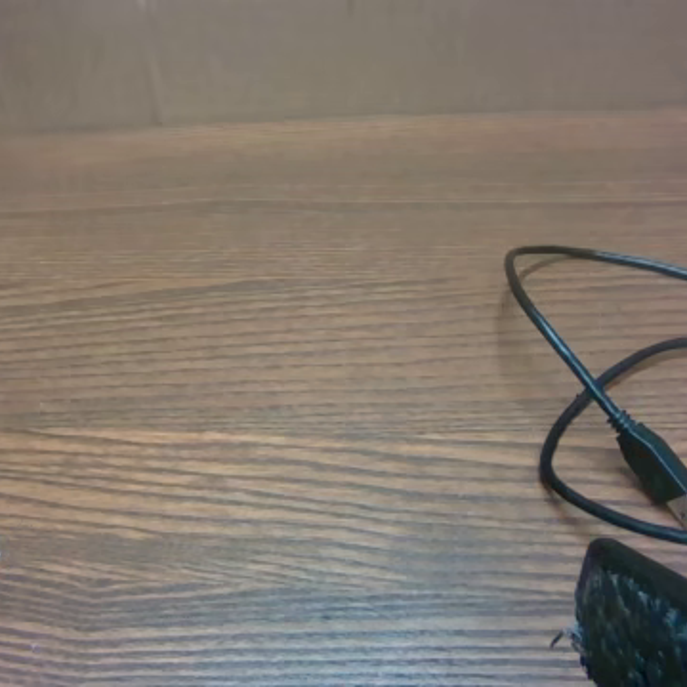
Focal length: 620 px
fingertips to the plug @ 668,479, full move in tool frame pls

5.7 inches right; 2.8 inches down; 4.6 inches forward

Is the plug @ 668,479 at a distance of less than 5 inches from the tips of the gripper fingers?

No

